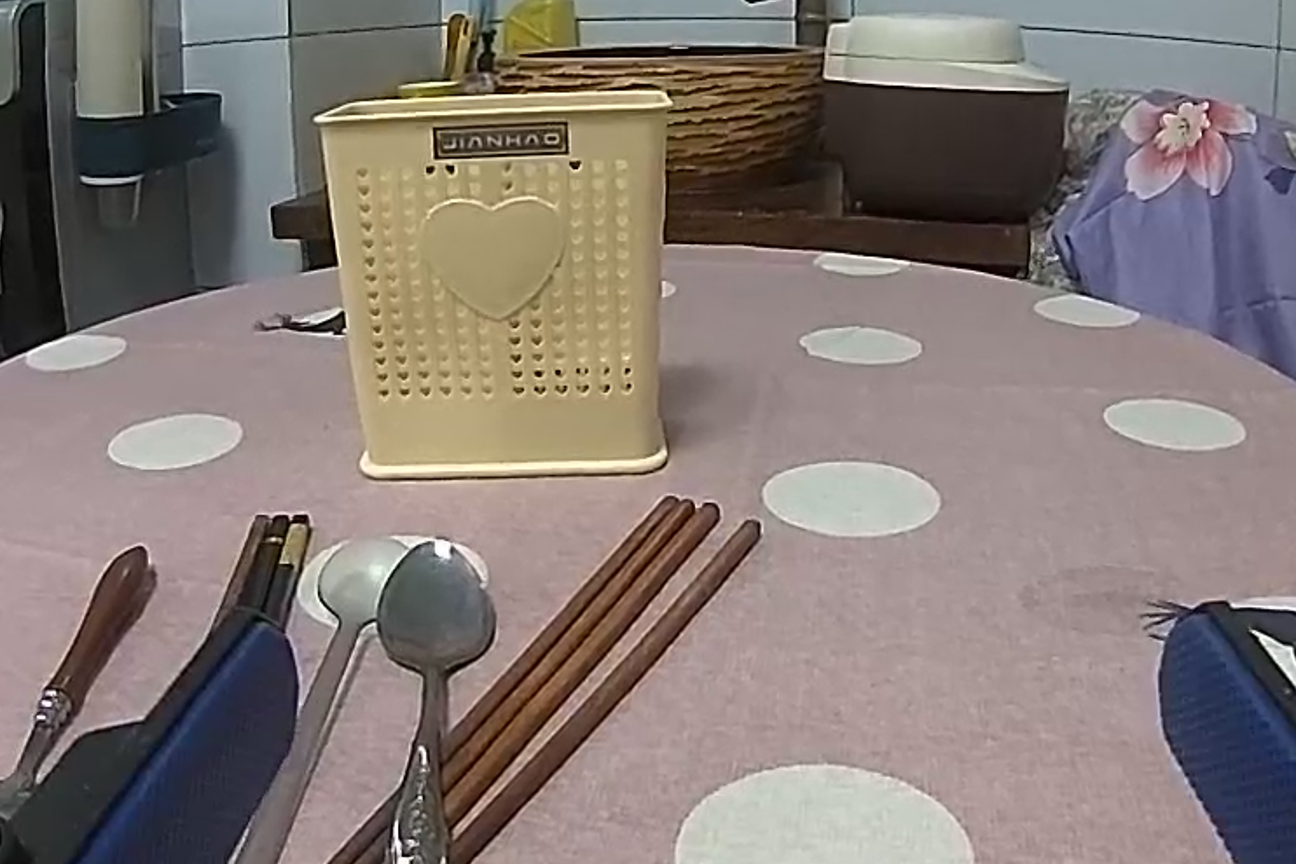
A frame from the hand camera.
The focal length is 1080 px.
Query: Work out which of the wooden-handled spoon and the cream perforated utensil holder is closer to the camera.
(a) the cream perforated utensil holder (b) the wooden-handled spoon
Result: b
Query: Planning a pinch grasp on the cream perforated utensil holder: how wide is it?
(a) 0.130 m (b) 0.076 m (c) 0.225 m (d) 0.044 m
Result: a
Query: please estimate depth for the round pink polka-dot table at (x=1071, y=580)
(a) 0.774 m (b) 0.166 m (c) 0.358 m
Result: c
